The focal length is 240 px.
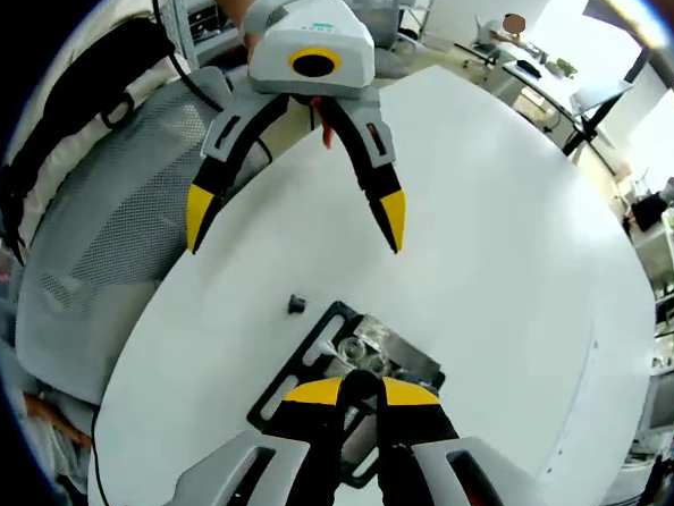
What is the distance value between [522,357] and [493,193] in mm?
243

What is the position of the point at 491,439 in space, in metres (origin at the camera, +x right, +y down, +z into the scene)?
(0.179, 0.221, 0.175)

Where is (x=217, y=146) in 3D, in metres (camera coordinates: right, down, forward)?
(-0.085, -0.075, 0.143)

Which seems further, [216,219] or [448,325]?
[216,219]

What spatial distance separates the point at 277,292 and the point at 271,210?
9.6 centimetres

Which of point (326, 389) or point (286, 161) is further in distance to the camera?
point (286, 161)

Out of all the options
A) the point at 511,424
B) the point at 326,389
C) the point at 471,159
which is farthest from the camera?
the point at 471,159

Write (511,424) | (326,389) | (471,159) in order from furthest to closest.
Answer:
(471,159), (511,424), (326,389)

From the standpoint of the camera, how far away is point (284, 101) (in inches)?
5.91

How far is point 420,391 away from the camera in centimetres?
8.3

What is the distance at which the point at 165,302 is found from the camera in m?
0.222

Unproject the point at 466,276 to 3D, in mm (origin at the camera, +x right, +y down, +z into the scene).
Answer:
(151, 26, 251)

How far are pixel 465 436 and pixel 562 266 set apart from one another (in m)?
0.310

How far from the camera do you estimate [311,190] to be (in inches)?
11.13

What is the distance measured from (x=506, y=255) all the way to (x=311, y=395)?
12.01 inches

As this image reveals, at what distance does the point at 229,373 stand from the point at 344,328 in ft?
0.413

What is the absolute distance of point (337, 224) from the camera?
0.267 m

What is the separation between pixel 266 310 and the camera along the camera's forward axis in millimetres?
228

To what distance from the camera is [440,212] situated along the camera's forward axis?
11.11 inches

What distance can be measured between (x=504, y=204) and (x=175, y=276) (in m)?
0.459

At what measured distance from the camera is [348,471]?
149 millimetres

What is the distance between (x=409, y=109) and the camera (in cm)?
36.5

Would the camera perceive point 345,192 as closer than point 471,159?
Yes
